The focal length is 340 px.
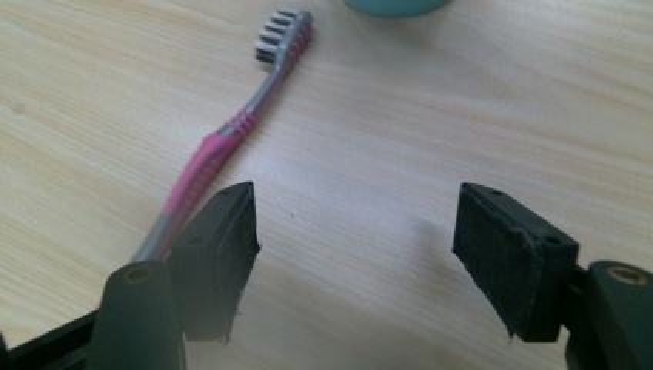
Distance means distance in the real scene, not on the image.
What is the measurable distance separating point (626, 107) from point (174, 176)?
7.46 inches

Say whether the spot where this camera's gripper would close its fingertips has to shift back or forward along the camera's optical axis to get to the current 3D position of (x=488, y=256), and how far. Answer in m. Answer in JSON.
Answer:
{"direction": "back", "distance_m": 0.030}

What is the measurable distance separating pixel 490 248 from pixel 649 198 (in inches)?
3.63

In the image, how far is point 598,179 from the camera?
128 mm

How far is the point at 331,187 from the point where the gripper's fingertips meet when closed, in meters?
0.025

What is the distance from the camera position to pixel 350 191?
13.4 cm

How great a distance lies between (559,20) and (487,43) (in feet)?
0.114

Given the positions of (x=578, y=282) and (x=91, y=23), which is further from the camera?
(x=91, y=23)

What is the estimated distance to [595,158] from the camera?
0.131 m

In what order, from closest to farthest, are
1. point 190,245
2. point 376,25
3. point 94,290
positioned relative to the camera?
1. point 190,245
2. point 94,290
3. point 376,25

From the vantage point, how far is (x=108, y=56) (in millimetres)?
165

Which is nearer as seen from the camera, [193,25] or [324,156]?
[324,156]

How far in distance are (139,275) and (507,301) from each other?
3.13 inches

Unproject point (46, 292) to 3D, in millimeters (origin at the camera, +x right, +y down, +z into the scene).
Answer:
(-111, 43, 132)

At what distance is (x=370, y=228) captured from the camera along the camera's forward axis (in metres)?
0.129

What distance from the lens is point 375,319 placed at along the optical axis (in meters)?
0.120

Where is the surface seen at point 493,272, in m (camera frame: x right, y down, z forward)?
(0.041, 0.021, 0.081)

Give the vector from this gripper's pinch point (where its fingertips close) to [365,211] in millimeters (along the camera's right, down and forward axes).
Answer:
(7, 4, 19)

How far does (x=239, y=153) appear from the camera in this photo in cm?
14.3

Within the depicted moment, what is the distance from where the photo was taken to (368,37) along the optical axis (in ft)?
0.511

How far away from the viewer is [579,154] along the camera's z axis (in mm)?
132

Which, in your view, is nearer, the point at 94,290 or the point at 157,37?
the point at 94,290

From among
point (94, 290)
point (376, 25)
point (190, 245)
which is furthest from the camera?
point (376, 25)

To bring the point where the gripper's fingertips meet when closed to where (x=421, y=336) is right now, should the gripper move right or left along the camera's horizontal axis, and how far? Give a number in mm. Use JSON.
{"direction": "right", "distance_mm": 25}

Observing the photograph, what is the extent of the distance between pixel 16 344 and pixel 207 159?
0.100 meters

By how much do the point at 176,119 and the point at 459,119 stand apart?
124 mm

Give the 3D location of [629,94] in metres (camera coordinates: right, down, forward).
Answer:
(0.125, -0.037, 0.137)
